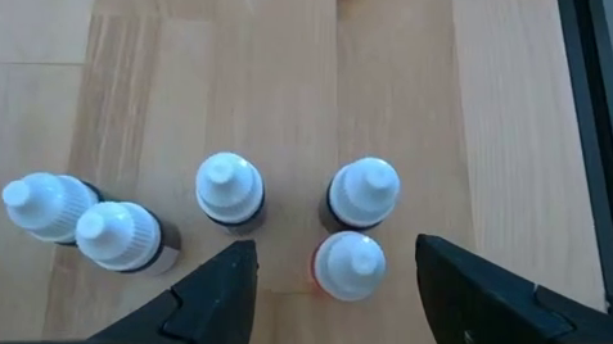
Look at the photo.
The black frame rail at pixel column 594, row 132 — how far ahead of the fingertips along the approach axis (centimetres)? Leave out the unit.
5.5
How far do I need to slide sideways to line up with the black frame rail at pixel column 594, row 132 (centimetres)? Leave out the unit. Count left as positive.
-10.2
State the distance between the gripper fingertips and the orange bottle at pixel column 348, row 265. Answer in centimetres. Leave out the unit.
1.3
